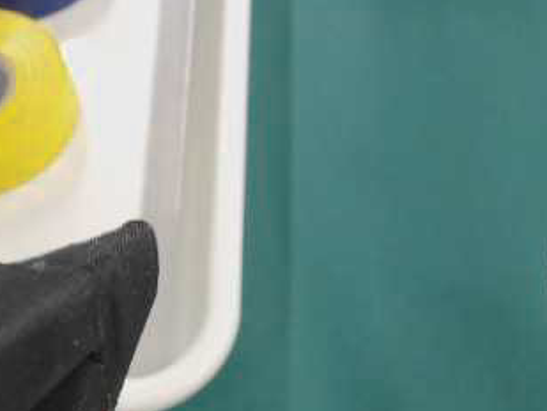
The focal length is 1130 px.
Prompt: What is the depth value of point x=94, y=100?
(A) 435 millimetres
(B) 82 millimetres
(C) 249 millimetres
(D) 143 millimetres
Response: A

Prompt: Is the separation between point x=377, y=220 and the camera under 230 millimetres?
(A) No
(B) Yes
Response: A

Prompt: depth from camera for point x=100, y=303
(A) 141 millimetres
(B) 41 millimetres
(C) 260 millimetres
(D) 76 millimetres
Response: A

